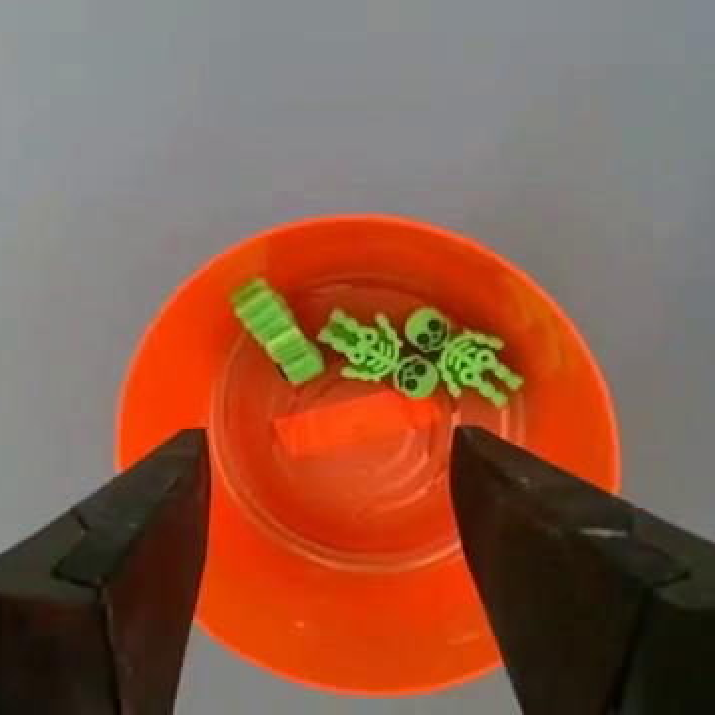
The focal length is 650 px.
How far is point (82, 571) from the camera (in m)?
0.06
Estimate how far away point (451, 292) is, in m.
0.17
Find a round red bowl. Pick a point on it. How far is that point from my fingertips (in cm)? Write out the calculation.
Where the fingertips would meet: pixel (330, 464), depth ≈ 10.9 cm
Round red bowl: pixel (571, 429), depth ≈ 15.4 cm
Ahead = object depth − fingertip depth = 15.4 − 10.9 = 4.5 cm
Right of the fingertips ≈ 6.2 cm
Down from the fingertips ≈ -0.1 cm
Distance = √(ahead² + right² + down²) = √(4.5² + 6.2² + (-0.1)²) = 7.7 cm
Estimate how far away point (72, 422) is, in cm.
21.4
